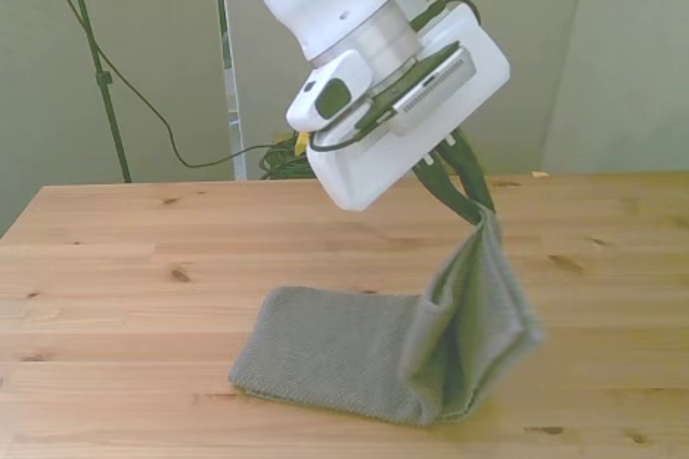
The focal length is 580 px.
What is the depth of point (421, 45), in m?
0.49
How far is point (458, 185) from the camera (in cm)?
53.0
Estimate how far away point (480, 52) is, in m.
0.51
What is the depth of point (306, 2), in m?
0.45
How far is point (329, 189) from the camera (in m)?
0.49
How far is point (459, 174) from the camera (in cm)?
52.8
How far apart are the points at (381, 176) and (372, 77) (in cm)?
8.6
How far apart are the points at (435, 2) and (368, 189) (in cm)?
17.5
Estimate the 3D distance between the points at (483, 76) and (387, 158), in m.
0.12
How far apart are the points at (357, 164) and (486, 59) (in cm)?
14.9
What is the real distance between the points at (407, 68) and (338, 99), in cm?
6.8
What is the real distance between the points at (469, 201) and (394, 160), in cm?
8.9
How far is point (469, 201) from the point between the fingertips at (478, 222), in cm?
3.0
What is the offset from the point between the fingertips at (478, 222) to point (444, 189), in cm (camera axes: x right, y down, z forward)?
-3.9, -2.9, -2.6
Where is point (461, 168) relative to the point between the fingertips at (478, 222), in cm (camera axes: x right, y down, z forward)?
-2.4, -4.8, -2.5
